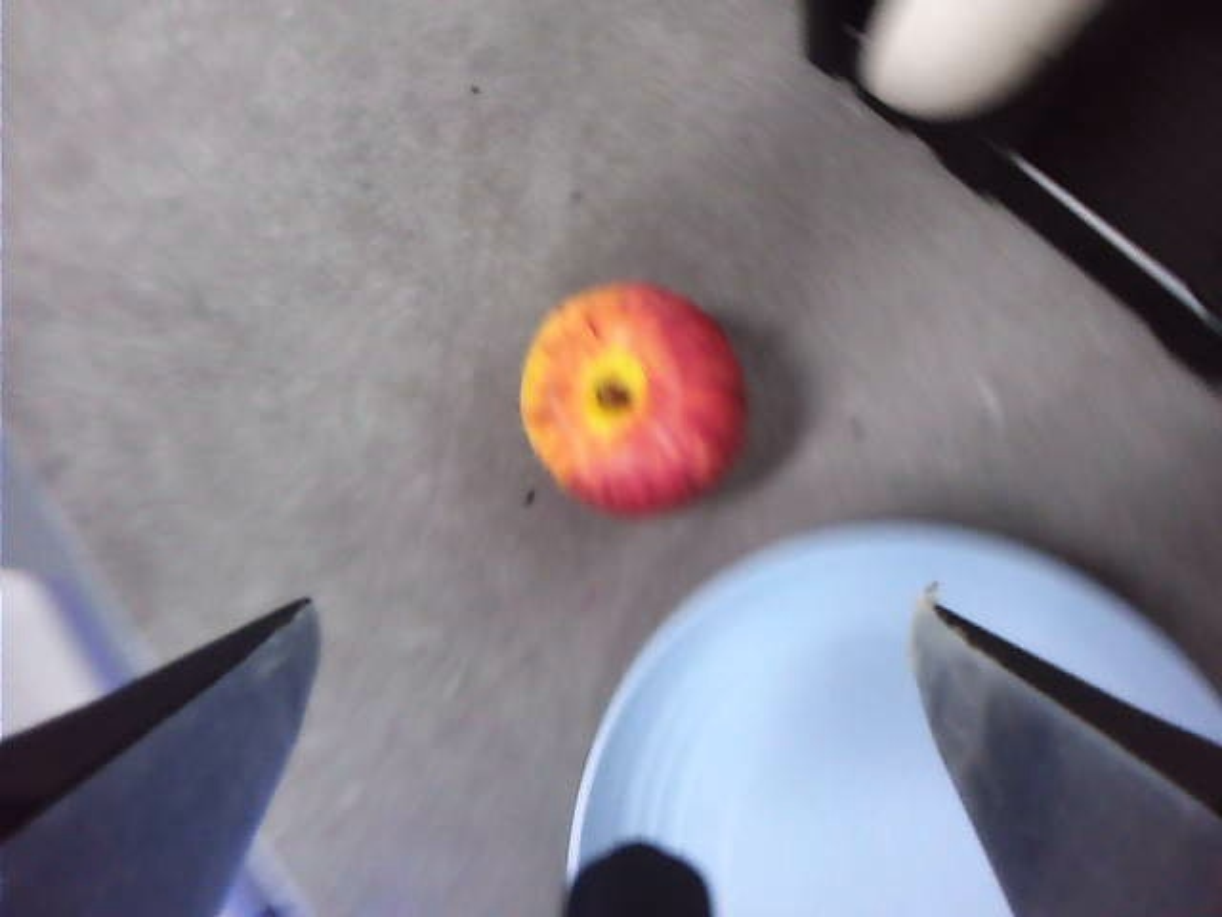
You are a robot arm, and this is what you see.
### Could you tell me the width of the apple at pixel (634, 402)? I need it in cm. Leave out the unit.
6.9

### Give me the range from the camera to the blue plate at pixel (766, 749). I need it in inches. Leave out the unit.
11.1

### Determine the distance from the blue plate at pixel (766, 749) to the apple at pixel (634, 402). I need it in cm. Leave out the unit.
12.3

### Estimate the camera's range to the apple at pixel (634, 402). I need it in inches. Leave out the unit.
10.0

